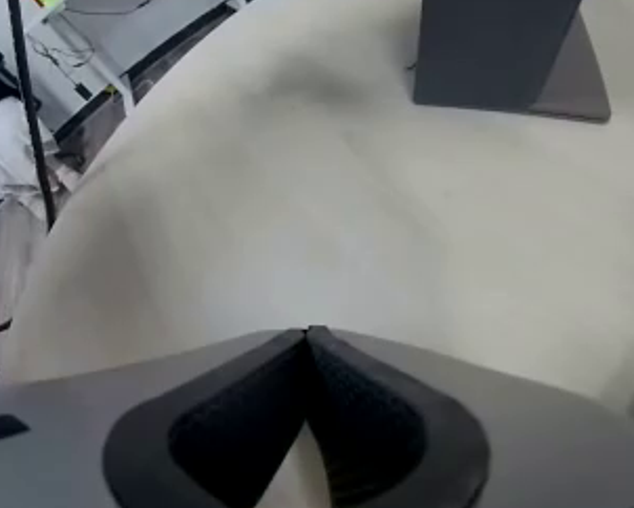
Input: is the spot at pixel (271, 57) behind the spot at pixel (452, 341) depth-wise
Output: yes
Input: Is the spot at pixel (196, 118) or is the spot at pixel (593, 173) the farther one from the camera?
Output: the spot at pixel (196, 118)
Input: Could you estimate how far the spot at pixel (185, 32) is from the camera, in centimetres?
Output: 164.2 cm
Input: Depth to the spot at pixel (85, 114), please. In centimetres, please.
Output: 172.5 cm
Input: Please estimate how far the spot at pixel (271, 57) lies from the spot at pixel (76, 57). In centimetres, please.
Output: 204.4 cm
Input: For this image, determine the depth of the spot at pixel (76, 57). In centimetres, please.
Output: 134.4 cm
